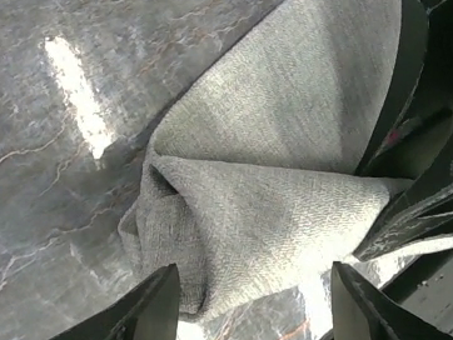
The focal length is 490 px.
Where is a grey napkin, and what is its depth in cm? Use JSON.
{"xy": [250, 200], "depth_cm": 18.2}
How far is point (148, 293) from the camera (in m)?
0.117
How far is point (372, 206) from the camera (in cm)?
20.5
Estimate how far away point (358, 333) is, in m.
0.104
